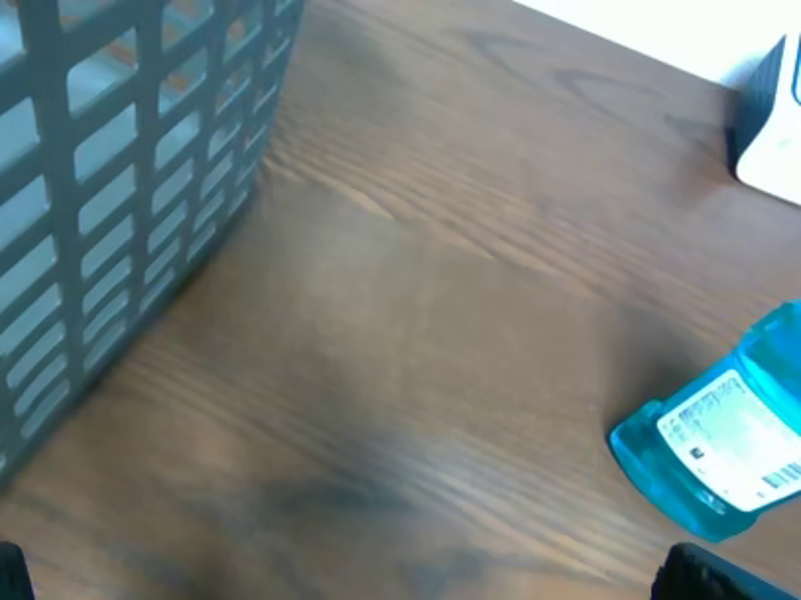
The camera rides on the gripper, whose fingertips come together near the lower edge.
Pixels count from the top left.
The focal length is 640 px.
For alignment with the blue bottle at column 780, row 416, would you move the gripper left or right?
right
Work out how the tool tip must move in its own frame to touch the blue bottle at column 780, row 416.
right: 7.2 inches / down: 2.7 inches / forward: 6.2 inches
